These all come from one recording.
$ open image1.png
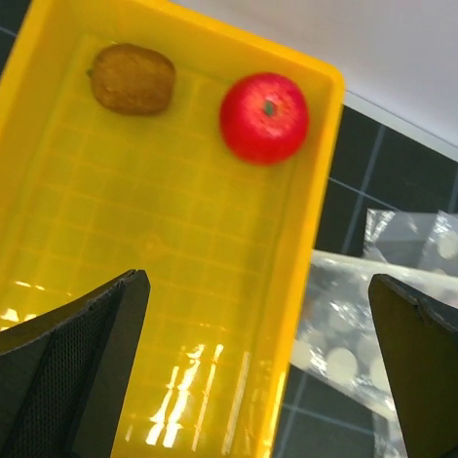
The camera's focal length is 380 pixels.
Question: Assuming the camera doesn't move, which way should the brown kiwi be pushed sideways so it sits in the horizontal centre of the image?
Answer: right

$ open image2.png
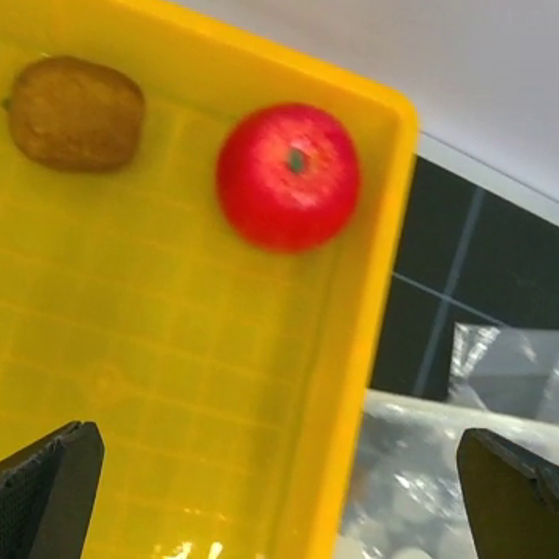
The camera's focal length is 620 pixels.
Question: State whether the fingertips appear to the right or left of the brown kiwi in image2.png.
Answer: right

